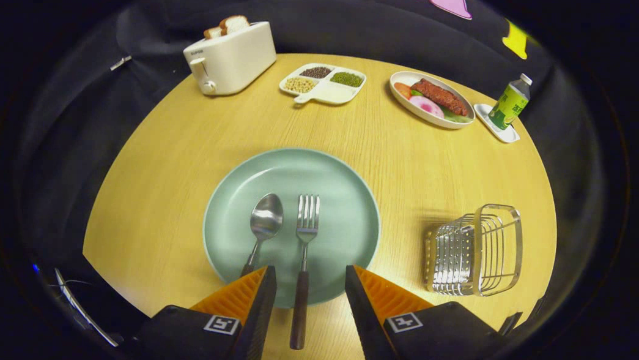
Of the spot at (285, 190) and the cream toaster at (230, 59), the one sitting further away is the cream toaster at (230, 59).
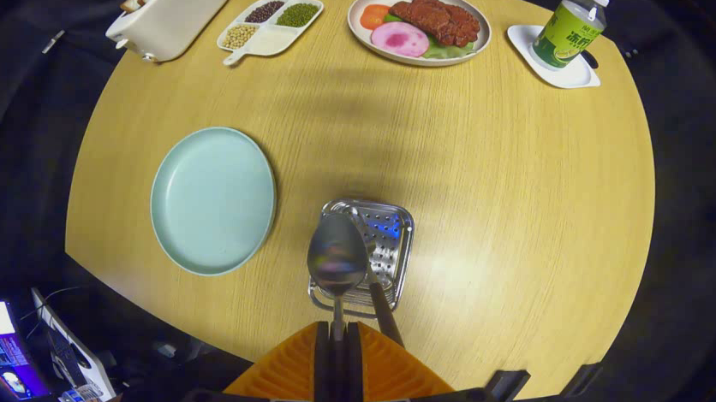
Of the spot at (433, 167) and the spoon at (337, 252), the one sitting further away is the spot at (433, 167).
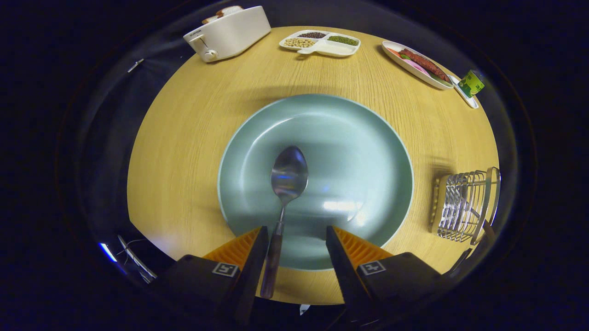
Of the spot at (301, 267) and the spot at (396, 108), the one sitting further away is the spot at (396, 108).
